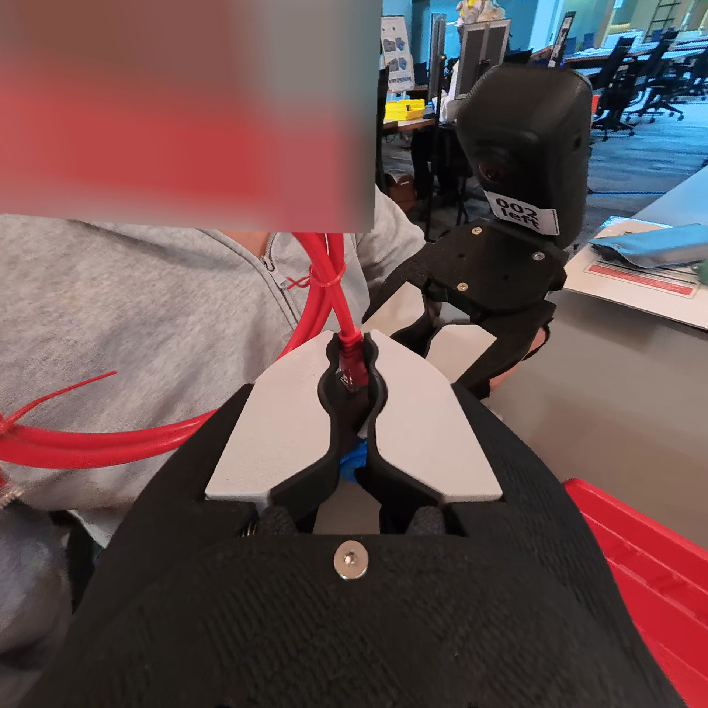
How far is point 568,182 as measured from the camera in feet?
0.418

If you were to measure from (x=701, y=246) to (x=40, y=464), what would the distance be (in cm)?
74.5

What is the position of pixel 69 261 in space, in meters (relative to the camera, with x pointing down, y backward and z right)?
(-0.054, -0.173, -0.166)

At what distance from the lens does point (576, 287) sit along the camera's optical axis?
0.440m

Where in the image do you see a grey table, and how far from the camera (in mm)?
[613,402], 349 mm

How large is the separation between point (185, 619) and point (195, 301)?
212 millimetres

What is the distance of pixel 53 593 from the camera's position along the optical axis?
0.673ft

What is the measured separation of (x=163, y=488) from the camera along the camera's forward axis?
0.065 metres

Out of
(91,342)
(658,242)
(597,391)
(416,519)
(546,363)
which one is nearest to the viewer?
(416,519)

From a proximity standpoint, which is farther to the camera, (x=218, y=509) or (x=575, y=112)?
(x=575, y=112)

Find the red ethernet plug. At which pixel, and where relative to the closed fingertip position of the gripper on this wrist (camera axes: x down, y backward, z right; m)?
(353,364), offset (0.013, 0.003, 0.000)

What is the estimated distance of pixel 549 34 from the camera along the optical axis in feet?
15.582

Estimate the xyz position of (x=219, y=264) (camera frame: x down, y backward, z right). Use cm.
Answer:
(-7.0, -23.2, -10.5)

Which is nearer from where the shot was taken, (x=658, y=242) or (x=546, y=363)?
(x=546, y=363)

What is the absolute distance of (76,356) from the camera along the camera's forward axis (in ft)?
0.553

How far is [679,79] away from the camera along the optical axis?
4036mm

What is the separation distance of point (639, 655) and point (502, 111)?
0.486ft

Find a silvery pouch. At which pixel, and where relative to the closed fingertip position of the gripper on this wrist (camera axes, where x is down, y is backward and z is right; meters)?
(651,249), offset (-0.151, -0.305, 0.451)

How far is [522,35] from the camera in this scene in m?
4.620

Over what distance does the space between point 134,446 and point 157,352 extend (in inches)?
3.89
